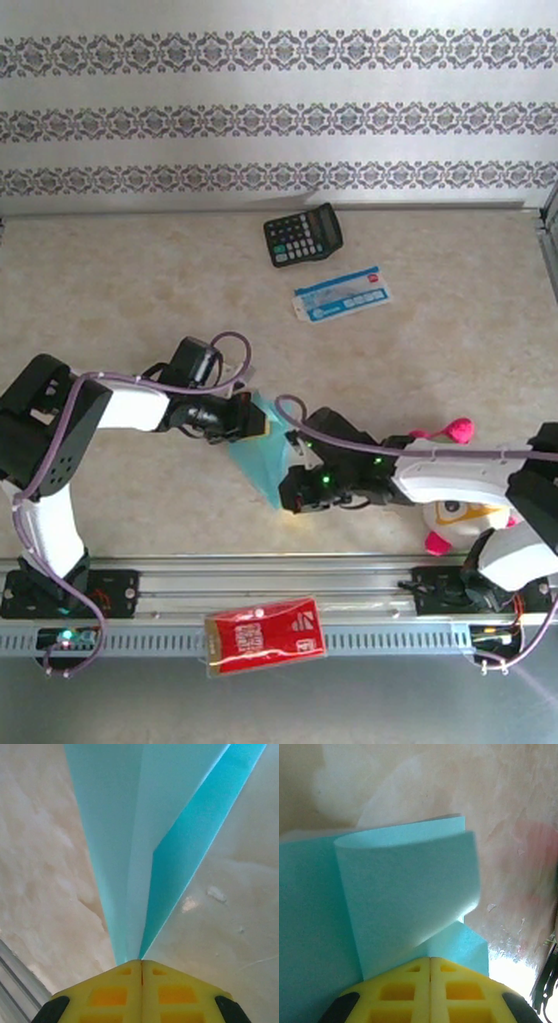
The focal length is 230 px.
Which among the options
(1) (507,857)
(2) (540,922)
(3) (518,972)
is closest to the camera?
(1) (507,857)

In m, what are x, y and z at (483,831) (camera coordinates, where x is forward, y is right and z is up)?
(0.116, 0.034, 0.027)

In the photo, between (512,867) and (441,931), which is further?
(512,867)

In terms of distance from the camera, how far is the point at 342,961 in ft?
0.22

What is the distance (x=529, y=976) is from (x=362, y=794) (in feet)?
0.95

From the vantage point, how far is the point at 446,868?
88 mm

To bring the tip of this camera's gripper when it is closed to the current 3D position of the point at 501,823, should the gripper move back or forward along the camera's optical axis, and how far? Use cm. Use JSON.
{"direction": "forward", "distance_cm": 3.7}

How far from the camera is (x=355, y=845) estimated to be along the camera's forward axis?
0.201ft

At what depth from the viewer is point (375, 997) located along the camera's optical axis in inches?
2.49

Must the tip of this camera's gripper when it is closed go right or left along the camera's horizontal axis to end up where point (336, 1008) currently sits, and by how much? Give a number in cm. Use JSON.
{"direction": "left", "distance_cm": 2.5}

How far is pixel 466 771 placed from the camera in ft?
0.31

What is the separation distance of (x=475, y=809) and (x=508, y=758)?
4.4 centimetres

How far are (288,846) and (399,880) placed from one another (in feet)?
0.10

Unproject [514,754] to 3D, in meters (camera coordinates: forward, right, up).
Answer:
(0.126, 0.054, 0.073)

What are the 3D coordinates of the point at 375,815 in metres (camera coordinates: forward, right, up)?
(0.066, -0.012, 0.019)

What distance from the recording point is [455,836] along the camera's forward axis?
92 millimetres

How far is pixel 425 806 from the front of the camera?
80mm

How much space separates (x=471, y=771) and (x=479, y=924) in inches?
3.20

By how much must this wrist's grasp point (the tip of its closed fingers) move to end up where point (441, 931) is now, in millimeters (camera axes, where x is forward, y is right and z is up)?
(1, 5, 15)

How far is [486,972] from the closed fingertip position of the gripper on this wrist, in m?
0.06

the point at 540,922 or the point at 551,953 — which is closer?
the point at 540,922

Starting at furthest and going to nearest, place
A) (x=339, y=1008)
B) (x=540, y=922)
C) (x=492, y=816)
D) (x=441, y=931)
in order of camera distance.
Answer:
(x=540, y=922) > (x=492, y=816) > (x=441, y=931) > (x=339, y=1008)

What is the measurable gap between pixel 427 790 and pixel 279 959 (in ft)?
0.22

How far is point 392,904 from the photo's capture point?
0.07 m

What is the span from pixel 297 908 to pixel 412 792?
0.160 ft

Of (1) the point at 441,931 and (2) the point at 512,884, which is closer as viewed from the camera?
(1) the point at 441,931

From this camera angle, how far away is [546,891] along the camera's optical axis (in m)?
0.25
